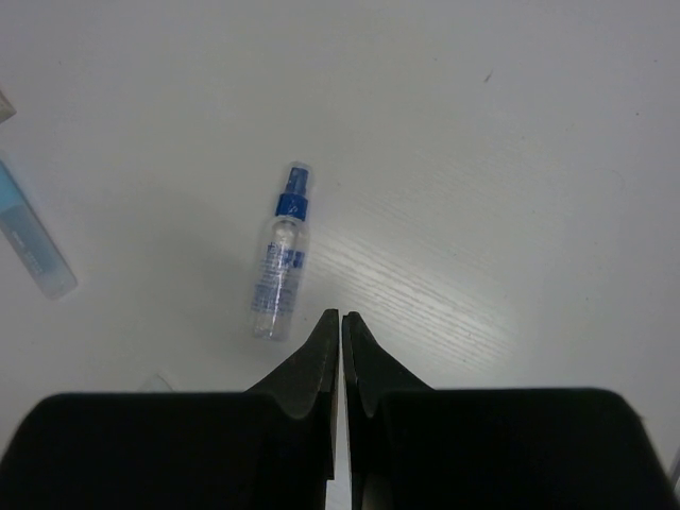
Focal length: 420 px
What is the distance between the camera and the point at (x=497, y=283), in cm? Around 33.0 cm
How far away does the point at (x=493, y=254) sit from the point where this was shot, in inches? Around 13.0 in
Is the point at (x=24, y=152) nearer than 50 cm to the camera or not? Yes
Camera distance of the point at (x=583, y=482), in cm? Around 3.0 cm
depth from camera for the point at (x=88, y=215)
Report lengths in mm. Around 319 mm
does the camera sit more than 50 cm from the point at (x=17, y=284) No
